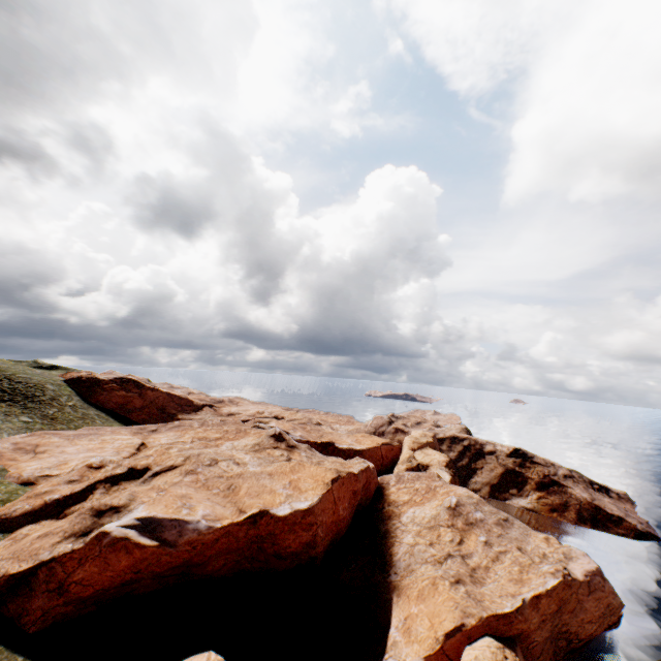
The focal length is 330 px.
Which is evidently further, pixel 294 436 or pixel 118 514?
pixel 294 436

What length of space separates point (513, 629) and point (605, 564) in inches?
1192

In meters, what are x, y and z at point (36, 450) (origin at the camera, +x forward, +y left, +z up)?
(36.81, 32.73, -13.40)

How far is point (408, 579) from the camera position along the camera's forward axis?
30.8 metres

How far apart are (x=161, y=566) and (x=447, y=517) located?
30.3 metres

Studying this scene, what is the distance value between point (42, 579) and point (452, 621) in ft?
92.5

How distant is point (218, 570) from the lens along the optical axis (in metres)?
27.0

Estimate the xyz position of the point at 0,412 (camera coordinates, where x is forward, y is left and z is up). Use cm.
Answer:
(4331, 4324, -1076)

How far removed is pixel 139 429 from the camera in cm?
5094

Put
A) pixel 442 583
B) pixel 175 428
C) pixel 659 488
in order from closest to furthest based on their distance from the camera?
pixel 442 583
pixel 175 428
pixel 659 488

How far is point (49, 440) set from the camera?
3928 cm

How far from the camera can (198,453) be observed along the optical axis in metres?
37.3

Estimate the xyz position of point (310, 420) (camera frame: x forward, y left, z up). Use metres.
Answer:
(73.62, 4.49, -20.13)

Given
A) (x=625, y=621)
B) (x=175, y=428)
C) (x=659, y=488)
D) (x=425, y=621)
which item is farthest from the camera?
(x=659, y=488)

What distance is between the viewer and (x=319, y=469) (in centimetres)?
3678

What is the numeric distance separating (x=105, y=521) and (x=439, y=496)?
3783 cm

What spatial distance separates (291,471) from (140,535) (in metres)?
16.2

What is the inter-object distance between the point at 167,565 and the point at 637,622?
45882 millimetres

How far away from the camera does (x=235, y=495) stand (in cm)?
3181

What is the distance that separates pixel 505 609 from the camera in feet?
83.2

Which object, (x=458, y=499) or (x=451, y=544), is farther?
(x=458, y=499)

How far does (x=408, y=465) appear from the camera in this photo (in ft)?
191
